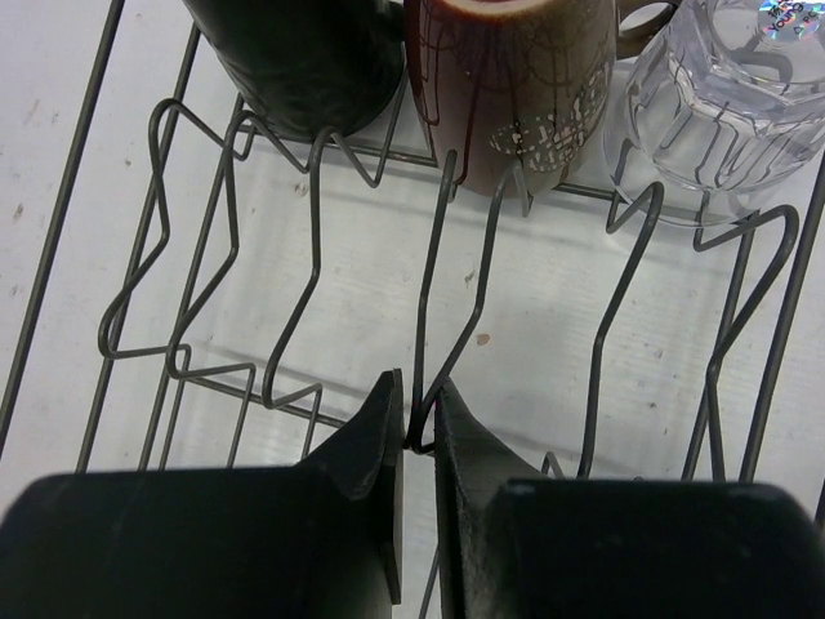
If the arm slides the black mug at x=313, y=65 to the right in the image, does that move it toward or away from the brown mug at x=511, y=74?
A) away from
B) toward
B) toward
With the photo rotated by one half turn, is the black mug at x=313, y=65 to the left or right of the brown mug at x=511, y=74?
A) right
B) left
A) right
